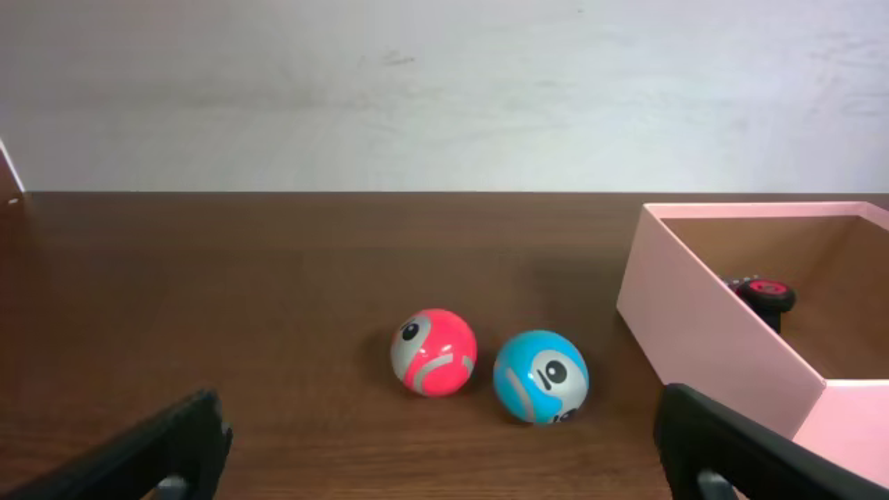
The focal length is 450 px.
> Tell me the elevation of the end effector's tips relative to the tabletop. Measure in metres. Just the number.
0.168
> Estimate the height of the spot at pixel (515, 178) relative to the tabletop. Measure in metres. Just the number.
0.018
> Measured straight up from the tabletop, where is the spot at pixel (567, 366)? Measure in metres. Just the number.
0.051
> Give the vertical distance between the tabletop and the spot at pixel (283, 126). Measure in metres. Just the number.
0.088
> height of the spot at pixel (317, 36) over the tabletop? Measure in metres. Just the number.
0.194
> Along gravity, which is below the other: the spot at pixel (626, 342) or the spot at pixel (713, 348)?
spot at pixel (626, 342)
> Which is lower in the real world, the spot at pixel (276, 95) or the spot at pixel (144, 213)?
spot at pixel (144, 213)
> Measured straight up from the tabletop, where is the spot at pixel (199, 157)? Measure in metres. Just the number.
0.047
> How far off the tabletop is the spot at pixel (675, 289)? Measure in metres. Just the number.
0.066
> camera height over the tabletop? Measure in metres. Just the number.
0.245
